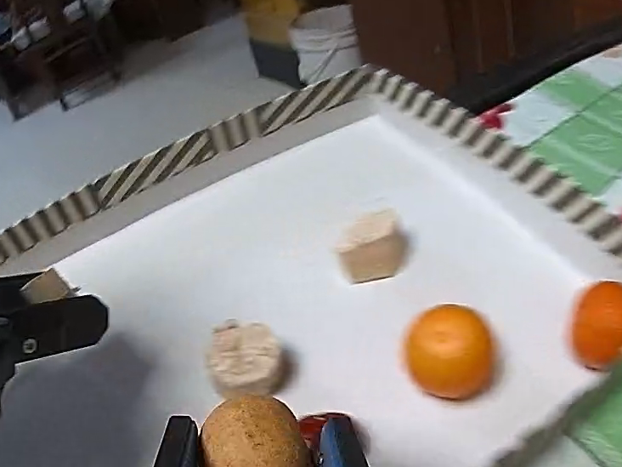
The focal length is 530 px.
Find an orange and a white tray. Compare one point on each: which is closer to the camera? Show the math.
Orange: at (450, 347), depth ~ 16.6 cm
White tray: at (224, 224), depth ~ 27.7 cm
Depths: 16.6 < 27.7
Closer to the camera: orange
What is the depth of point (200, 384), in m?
0.214
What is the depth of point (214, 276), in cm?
25.4
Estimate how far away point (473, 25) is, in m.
1.218
